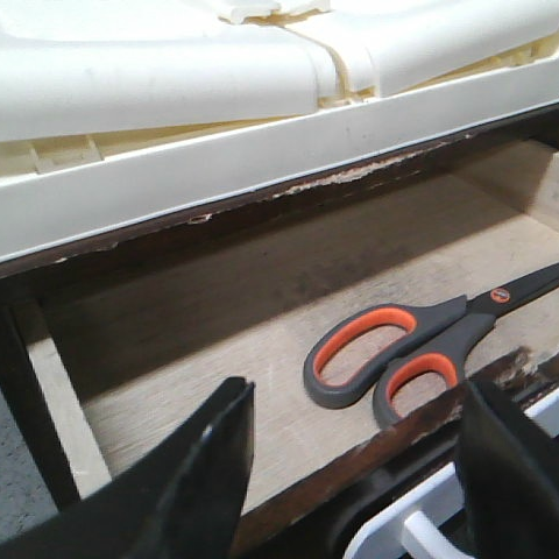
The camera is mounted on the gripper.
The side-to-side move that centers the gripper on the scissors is 2 in right.
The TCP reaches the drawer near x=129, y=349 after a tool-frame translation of 5 in left, 3 in down and 6 in forward.
